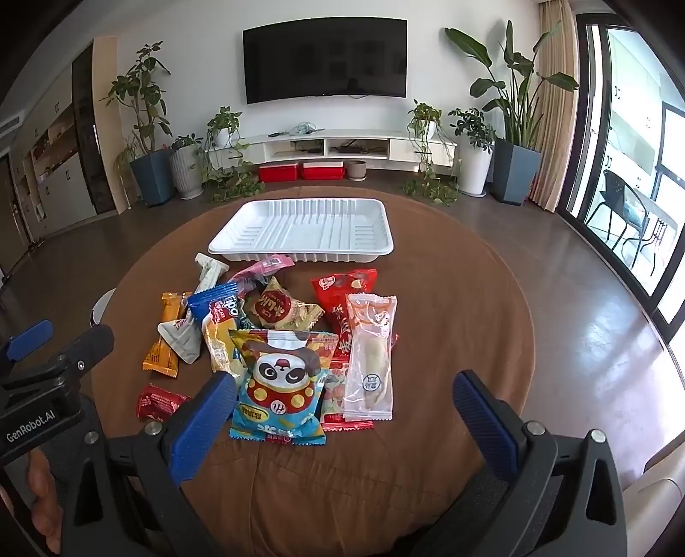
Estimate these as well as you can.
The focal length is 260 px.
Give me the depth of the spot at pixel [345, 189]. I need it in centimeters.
Roughly 58.2 cm.
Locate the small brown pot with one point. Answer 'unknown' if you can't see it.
[356, 169]
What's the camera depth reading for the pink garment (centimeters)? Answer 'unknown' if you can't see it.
unknown
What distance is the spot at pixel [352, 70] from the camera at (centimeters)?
The spot at pixel [352, 70] sits about 145.7 cm away.
